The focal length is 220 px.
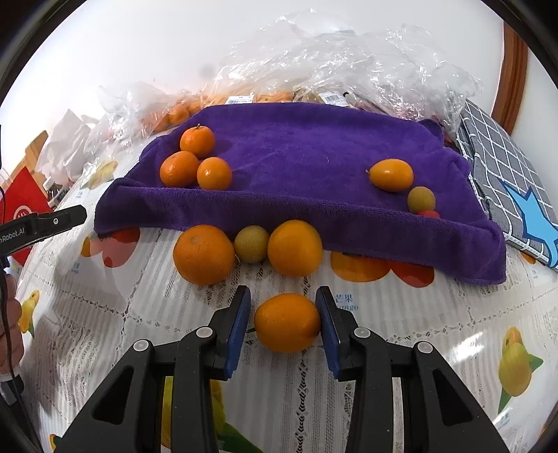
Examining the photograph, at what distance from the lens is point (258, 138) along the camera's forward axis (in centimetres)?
25.2

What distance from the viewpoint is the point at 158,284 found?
13.4 centimetres

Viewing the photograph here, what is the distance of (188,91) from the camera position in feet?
1.117

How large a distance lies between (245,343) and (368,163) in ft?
0.674

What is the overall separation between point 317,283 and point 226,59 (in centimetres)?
42.9

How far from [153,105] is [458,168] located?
45.5 cm

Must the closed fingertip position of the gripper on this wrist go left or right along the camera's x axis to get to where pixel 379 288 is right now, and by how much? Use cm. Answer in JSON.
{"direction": "right", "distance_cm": 6.2}

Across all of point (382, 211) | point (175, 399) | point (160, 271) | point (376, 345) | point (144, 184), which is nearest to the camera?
point (175, 399)

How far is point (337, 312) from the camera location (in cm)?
9.0

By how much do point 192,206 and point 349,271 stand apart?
0.118 meters

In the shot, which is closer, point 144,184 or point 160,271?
point 160,271

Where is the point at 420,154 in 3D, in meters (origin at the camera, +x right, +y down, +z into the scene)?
(0.169, -0.103, 0.212)

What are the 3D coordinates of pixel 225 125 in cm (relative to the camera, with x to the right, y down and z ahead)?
(-8.2, -16.0, 26.9)

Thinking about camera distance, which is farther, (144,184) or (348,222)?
(144,184)

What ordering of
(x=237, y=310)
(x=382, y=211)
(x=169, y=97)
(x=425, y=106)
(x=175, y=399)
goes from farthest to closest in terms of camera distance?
(x=169, y=97)
(x=425, y=106)
(x=382, y=211)
(x=237, y=310)
(x=175, y=399)

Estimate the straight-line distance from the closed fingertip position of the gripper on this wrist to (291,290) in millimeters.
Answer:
6

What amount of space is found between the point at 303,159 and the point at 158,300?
7.35 inches

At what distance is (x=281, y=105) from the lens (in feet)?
0.847

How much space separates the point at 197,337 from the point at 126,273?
0.115 metres

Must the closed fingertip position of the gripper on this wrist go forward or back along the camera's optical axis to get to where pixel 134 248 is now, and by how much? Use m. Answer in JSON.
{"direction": "forward", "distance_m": 0.025}

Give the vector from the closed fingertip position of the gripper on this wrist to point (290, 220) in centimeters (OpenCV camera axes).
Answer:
(0.3, -4.7, 0.4)

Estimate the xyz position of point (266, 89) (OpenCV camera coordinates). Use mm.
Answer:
(-28, -253, 302)

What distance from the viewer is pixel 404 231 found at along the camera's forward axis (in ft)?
0.400

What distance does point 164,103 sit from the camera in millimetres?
285

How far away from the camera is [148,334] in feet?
0.359

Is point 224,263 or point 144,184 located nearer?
point 224,263

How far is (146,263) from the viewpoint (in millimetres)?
146
